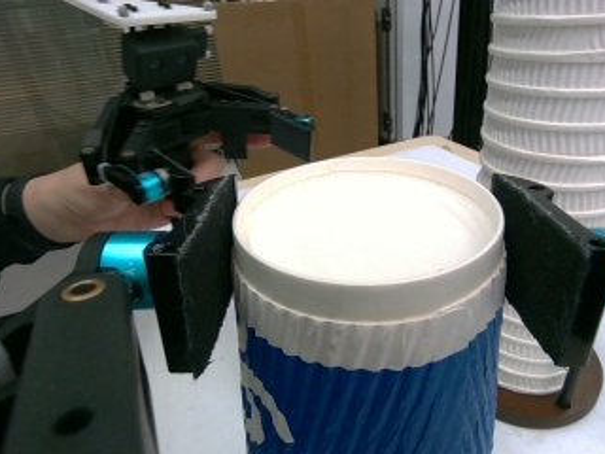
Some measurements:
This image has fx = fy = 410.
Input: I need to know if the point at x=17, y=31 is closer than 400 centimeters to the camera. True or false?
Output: True
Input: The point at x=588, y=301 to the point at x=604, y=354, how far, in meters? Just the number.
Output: 0.287
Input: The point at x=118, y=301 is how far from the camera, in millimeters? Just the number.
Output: 68
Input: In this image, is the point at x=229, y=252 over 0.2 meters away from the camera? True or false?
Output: False
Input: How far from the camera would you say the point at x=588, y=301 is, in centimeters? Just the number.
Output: 7.0
